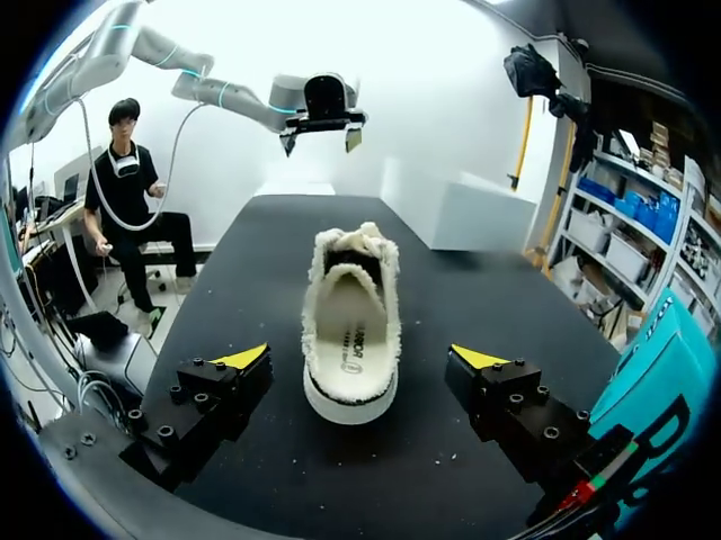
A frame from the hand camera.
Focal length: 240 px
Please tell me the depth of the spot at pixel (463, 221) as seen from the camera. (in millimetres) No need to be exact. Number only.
439
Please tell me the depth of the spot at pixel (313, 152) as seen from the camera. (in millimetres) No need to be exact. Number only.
1340
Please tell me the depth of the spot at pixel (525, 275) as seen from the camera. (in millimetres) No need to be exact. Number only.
422
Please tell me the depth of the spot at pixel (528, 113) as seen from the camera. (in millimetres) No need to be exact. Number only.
946
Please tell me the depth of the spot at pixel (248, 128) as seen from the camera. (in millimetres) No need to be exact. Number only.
1132
